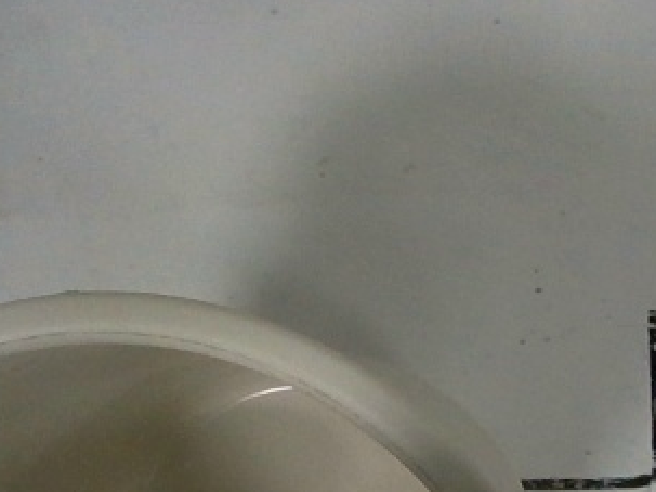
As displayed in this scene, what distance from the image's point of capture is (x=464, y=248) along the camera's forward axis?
187 mm

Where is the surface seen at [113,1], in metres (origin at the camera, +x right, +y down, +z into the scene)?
(-0.050, -0.057, 0.220)

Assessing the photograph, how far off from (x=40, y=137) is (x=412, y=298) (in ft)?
0.325

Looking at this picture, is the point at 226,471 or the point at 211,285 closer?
the point at 226,471

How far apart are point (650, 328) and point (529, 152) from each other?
4.6 cm

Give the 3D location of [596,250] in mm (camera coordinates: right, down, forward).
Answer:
(57, 1, 179)

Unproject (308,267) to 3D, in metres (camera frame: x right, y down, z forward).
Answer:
(-0.004, 0.005, 0.195)

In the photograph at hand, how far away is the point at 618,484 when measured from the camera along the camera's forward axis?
0.557 feet

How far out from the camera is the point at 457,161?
19.0 cm

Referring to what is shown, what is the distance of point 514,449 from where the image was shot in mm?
176

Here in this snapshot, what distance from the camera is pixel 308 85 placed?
20.3 centimetres

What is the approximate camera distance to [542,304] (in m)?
0.180

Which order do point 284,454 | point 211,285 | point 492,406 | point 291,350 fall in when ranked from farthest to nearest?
point 211,285, point 492,406, point 284,454, point 291,350

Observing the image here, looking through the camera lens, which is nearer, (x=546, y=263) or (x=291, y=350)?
(x=291, y=350)

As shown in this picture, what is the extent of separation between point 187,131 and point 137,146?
0.013 metres

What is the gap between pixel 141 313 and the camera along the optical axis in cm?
7.8

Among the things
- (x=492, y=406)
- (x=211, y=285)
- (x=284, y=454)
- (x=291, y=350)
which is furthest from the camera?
(x=211, y=285)

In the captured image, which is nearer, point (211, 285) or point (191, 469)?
point (191, 469)

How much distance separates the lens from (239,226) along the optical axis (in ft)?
0.661

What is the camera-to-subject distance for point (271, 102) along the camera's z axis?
20.5cm

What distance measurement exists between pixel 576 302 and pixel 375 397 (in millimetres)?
116

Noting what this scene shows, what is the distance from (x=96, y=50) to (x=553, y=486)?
0.481ft

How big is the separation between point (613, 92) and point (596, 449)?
0.076 metres
